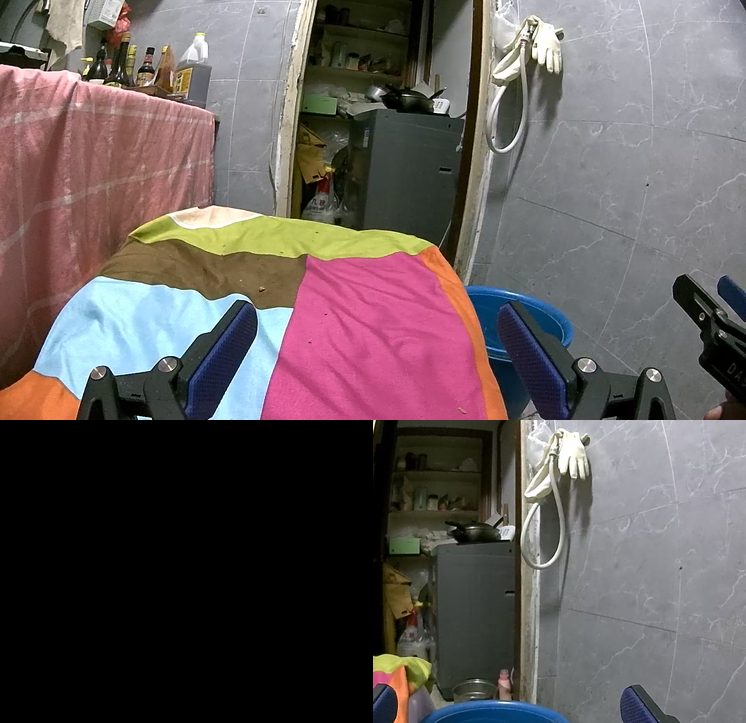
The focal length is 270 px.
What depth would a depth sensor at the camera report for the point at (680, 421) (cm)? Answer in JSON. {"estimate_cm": 52.3}
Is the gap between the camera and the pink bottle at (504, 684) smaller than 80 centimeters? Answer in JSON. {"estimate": false}
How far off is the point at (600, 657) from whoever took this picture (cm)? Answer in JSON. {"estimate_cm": 81.3}
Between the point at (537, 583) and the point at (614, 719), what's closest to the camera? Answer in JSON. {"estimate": "point at (614, 719)"}
